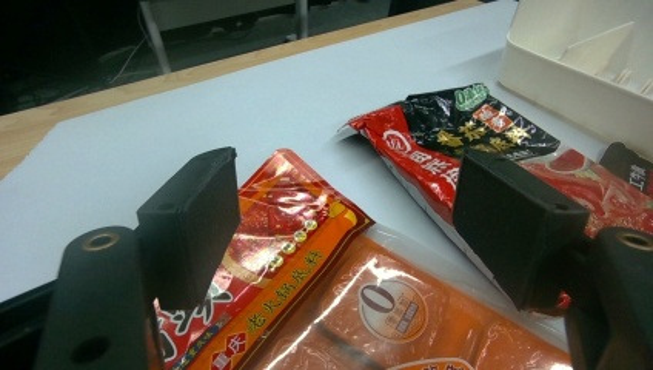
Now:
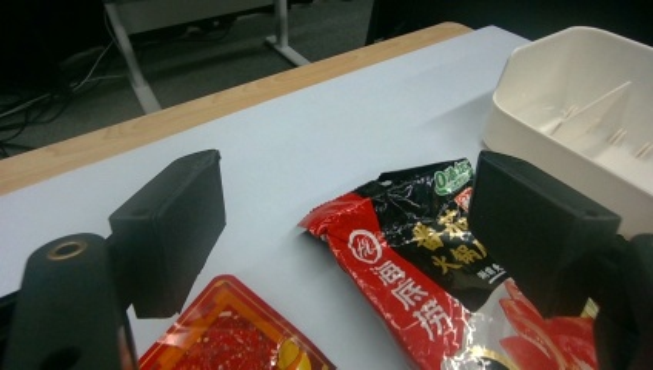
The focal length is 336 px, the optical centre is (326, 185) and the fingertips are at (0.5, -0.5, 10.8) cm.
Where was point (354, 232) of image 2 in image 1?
[387, 131]
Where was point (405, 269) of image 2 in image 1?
[431, 154]
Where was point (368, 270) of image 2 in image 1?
[400, 155]
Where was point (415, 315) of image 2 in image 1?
[441, 176]
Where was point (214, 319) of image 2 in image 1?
[276, 182]
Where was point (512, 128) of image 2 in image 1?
[524, 60]
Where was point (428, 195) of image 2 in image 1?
[450, 109]
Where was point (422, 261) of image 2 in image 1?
[446, 151]
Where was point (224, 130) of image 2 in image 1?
[254, 76]
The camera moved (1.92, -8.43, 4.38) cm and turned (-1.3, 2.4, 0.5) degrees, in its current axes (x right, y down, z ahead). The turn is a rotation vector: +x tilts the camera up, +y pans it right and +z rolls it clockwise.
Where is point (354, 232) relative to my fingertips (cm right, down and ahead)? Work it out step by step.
Match in image 1: (387, 131)
Lens distortion: small
With the camera's turn undone = (387, 131) rotated by (1.3, -2.4, -0.5) degrees = (372, 123)
Disparity in y = 123 - 232 = -109 px
Pixels from centre = 123 - 185 = -62 px
Depth = (focal length * move down - pixels from centre * move ahead) / disparity = (336 * (-8.43) - (-62) * 4.38) / (-109) = (-2832.48 - (-271.56)) / (-109) = -2560.92 / (-109) = 23.5 cm
Right of the camera = (x - centre x) * depth / focal length = (354 - 326) * 23.5 / 336 = 2.0 cm
Down from the camera = (y - centre y) * depth / focal length = (232 - 185) * 23.5 / 336 = 3.3 cm
From the fingertips = (right, down, depth) - fingertips = (2.0, 3.3, 23.5) - (0.5, -0.5, 10.8) = (1.5, 3.8, 12.7) cm
Between the fingers? no
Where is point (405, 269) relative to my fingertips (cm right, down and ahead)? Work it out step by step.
Match in image 1: (431, 154)
Lens distortion: small
With the camera's turn undone = (431, 154) rotated by (1.3, -2.4, -0.5) degrees = (416, 146)
Disparity in y = 146 - 269 = -123 px
Pixels from centre = 146 - 185 = -39 px
Depth = (focal length * move down - pixels from centre * move ahead) / disparity = (336 * (-8.43) - (-39) * 4.38) / (-123) = (-2832.48 - (-170.82)) / (-123) = -2661.66 / (-123) = 21.6 cm
Right of the camera = (x - centre x) * depth / focal length = (405 - 326) * 21.6 / 336 = 5.1 cm
Down from the camera = (y - centre y) * depth / focal length = (269 - 185) * 21.6 / 336 = 5.4 cm
From the fingertips = (right, down, depth) - fingertips = (5.1, 5.4, 21.6) - (0.5, -0.5, 10.8) = (4.6, 5.9, 10.8) cm
Between the fingers? no
